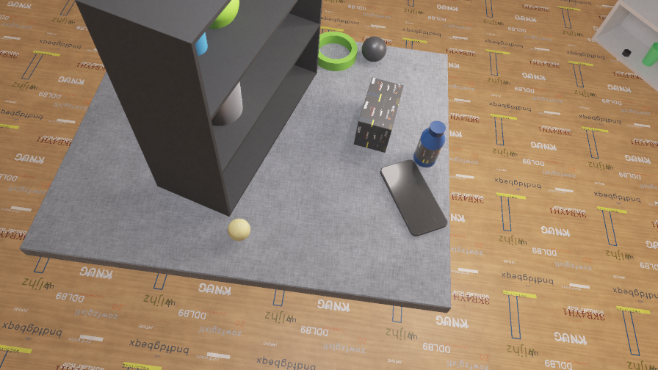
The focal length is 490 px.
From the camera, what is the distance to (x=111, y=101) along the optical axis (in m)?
1.015

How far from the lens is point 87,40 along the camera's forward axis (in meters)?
2.098

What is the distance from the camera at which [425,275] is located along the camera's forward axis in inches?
34.11

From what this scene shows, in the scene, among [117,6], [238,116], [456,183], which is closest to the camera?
[117,6]

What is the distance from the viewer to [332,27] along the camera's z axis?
2249 mm

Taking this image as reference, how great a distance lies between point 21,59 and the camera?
2015mm

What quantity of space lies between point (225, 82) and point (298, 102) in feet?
1.188

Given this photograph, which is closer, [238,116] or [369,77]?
[238,116]

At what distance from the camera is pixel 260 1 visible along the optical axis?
79.0 cm

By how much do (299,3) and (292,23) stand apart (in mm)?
40

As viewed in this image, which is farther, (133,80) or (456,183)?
(456,183)

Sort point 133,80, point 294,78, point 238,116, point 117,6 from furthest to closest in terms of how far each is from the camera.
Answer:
point 294,78 → point 238,116 → point 133,80 → point 117,6

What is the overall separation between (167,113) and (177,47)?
0.498 ft

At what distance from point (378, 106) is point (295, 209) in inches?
10.25

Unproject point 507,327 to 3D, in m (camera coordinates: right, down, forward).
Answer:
(0.580, 0.461, 1.582)

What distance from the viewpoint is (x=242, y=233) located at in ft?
2.779

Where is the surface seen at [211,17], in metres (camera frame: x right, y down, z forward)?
(-0.136, -0.194, 0.565)

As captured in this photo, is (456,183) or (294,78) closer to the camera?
(294,78)

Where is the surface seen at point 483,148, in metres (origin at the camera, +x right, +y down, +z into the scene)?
(0.619, -0.145, 1.951)

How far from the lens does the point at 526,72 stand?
2191 millimetres

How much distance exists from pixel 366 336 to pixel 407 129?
0.778 meters

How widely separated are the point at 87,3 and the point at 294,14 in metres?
0.486

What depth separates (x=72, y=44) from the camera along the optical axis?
207.8 cm
